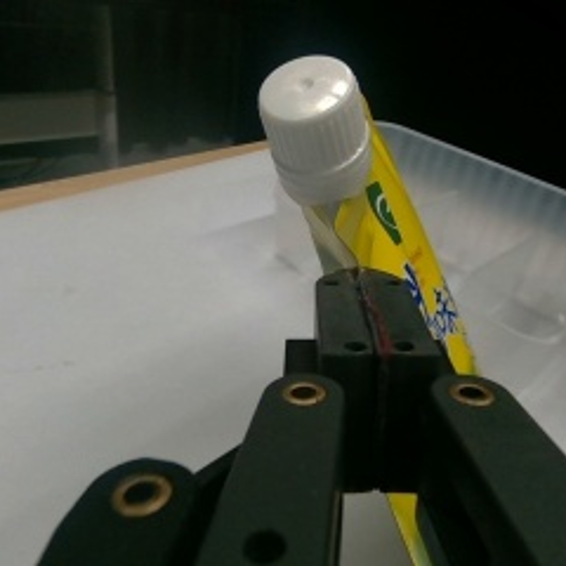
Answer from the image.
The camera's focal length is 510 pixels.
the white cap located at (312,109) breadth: 2.2 cm
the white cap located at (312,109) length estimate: 3.4 cm
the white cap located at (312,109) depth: 10.5 cm
